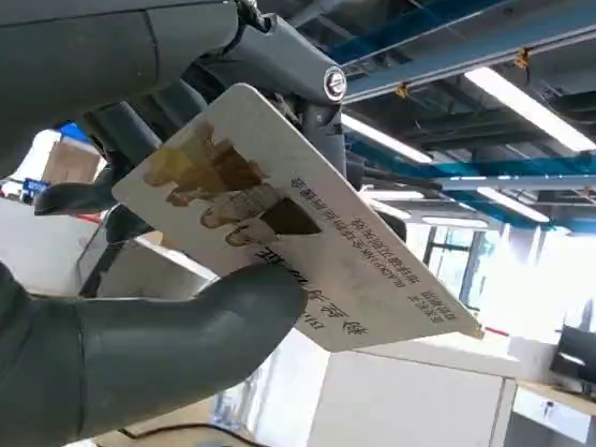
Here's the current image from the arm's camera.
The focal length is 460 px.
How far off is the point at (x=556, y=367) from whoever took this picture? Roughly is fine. ~2.19 m.
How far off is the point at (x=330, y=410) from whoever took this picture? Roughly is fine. ~0.33 m.
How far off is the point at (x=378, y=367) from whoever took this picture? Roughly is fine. ~0.34 m.
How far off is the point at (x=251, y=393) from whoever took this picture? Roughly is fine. ~0.73 m.
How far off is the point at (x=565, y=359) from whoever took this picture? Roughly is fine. ~2.17 m.
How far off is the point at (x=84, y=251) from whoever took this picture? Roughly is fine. ~1.41 m.
